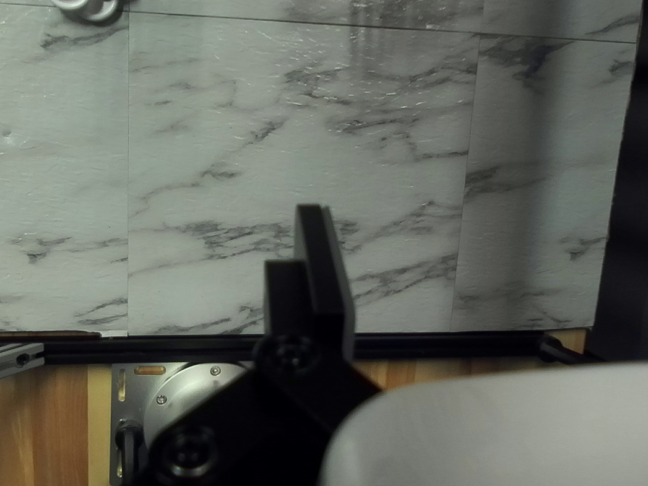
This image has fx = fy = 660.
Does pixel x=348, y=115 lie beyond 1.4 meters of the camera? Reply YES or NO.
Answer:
NO
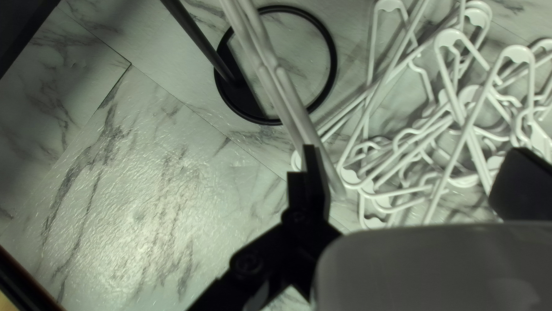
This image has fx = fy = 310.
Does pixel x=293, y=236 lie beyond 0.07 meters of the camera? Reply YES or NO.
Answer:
YES
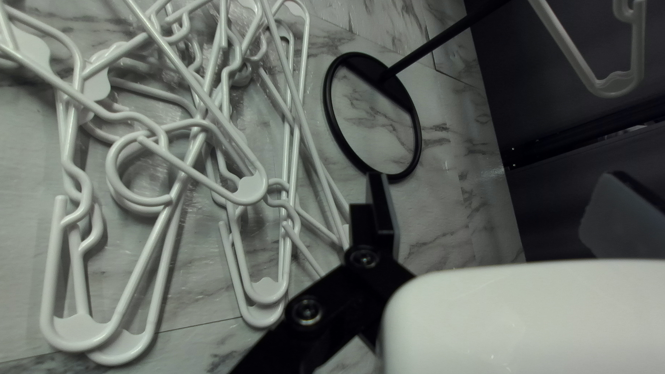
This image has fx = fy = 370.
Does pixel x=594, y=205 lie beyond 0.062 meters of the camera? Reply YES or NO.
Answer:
YES
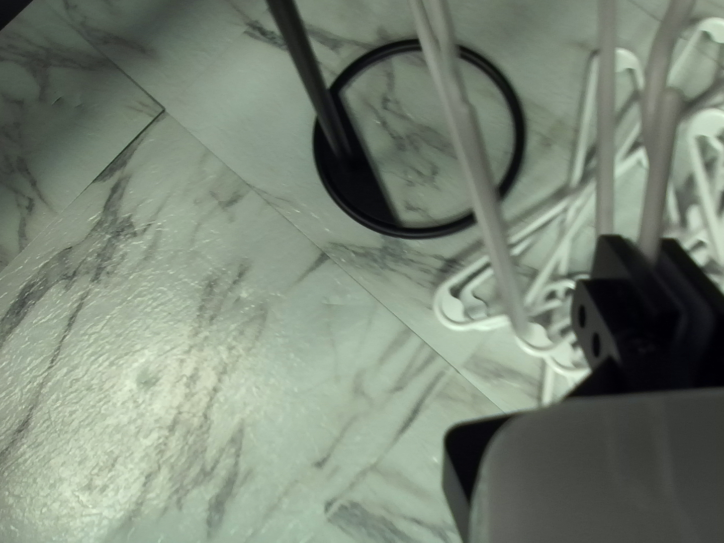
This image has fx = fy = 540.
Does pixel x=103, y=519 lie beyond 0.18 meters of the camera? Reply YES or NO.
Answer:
YES
